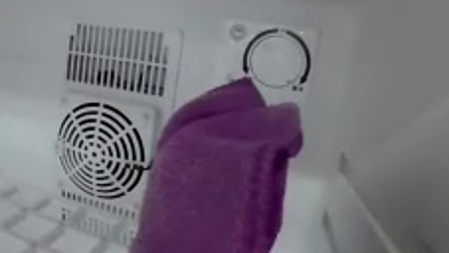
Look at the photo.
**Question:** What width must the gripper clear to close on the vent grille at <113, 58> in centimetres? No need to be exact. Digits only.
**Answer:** 5

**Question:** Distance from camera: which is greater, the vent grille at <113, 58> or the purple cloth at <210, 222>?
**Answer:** vent grille

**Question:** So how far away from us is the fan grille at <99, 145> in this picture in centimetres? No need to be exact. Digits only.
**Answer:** 23

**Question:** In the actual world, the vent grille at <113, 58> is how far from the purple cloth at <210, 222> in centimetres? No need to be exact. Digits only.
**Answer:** 17

